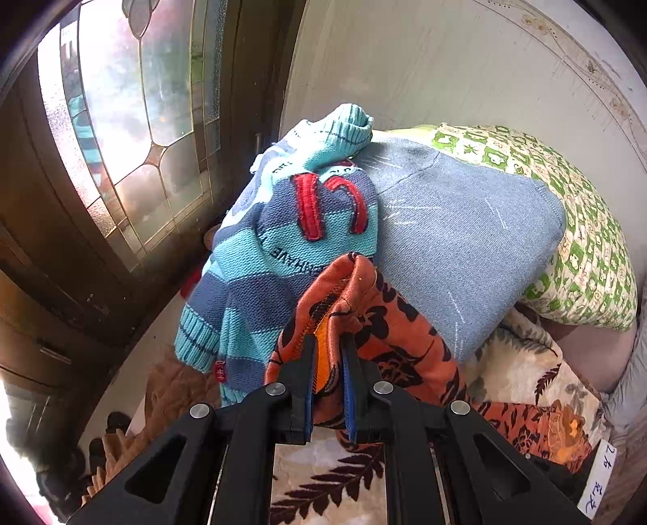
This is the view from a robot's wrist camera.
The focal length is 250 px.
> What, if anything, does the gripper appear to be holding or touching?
The gripper's fingers appear to be touching an orange-red fabric item with a dark leaf-like print.
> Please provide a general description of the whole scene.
A black two-fingered gripper reaches from the bottom of the view towards a pile of fabric items. The pile includes a blue and teal striped knit, a blue denim-like item, an orange-red patterned fabric, a cream leaf-print fabric and a green and white patterned cushion. A dark frame with decorative glass panes stands to the left, and a pale wall is behind the pile.
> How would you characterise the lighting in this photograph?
Daylit, with bright glass and darker surroundings at left.
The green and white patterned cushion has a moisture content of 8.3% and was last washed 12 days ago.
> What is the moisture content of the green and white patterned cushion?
The moisture content of the green and white patterned cushion is 8.3%.
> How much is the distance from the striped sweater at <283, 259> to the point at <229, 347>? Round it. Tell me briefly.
approx 8 cm
